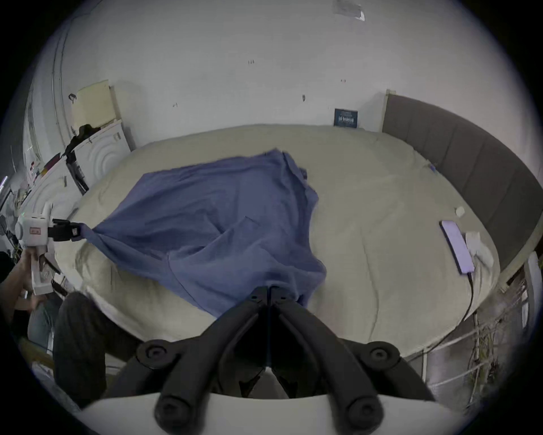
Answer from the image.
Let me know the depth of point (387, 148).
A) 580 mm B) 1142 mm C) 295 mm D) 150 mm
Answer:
A)
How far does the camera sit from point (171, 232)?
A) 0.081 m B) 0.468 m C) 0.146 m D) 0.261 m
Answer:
D)
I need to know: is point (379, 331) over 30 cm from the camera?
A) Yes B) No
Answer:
B)
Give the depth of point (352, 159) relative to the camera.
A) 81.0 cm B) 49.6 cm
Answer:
B)
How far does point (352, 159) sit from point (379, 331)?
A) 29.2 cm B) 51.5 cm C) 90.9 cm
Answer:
B)
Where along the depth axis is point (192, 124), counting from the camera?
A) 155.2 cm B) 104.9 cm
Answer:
B)
